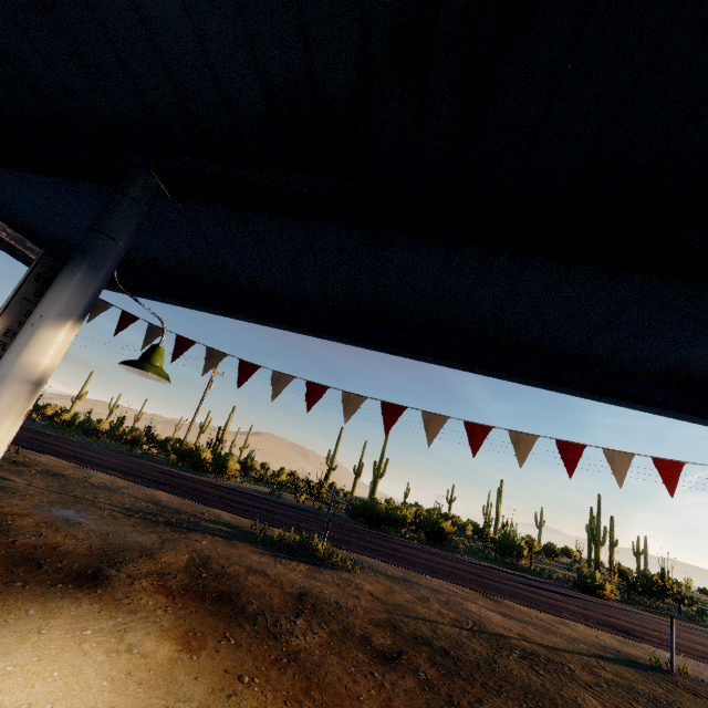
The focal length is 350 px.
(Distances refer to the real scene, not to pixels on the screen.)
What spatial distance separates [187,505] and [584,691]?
10.9 metres

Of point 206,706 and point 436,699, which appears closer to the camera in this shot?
point 206,706

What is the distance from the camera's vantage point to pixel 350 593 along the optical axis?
732cm

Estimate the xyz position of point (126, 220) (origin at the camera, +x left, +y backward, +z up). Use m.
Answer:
(1.79, -2.78, 1.05)

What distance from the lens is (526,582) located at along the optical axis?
50.6ft

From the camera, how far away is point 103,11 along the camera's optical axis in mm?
2045

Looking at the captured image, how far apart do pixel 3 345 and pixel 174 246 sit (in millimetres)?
2347

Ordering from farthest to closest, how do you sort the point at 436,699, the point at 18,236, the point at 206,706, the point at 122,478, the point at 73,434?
1. the point at 73,434
2. the point at 122,478
3. the point at 18,236
4. the point at 436,699
5. the point at 206,706

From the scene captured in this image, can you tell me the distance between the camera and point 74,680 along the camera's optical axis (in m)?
3.09

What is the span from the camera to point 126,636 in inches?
151

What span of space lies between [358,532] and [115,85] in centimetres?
1736

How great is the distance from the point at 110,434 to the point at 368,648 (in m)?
27.9

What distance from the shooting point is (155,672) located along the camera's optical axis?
3477 mm

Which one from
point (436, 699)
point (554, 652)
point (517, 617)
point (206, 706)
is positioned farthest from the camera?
point (517, 617)

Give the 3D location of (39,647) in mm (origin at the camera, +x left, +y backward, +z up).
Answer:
(2983, -3355, -2784)

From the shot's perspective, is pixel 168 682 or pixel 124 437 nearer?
pixel 168 682

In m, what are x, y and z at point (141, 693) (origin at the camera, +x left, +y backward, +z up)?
(1.92, -3.19, -3.05)

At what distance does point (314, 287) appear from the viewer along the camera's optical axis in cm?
434

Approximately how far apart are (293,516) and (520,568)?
1453 cm

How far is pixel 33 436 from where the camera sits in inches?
717

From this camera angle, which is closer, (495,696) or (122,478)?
(495,696)

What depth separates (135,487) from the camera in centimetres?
1203

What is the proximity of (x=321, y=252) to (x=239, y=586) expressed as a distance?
5.79 metres
